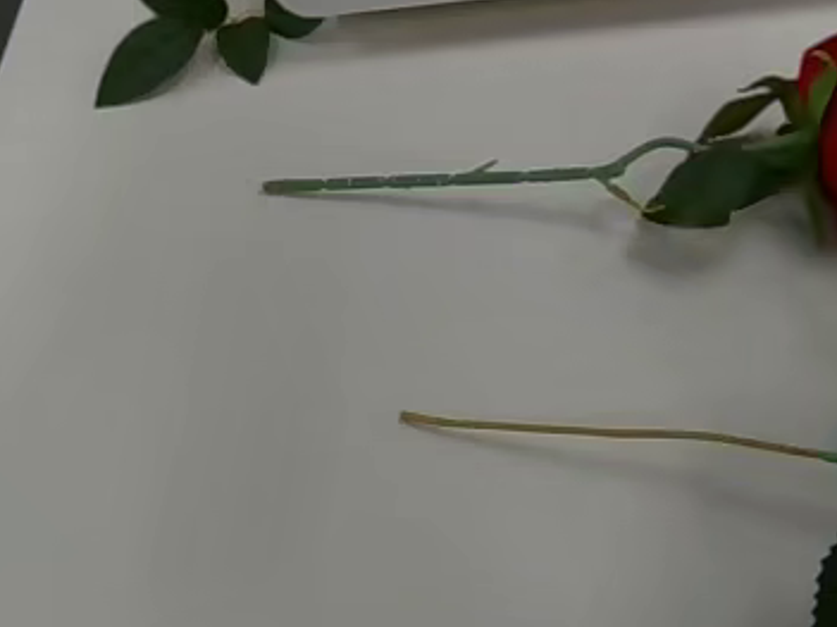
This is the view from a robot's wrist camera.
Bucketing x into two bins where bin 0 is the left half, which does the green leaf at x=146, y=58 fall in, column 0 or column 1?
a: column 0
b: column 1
a
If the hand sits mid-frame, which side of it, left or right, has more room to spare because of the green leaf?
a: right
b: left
a
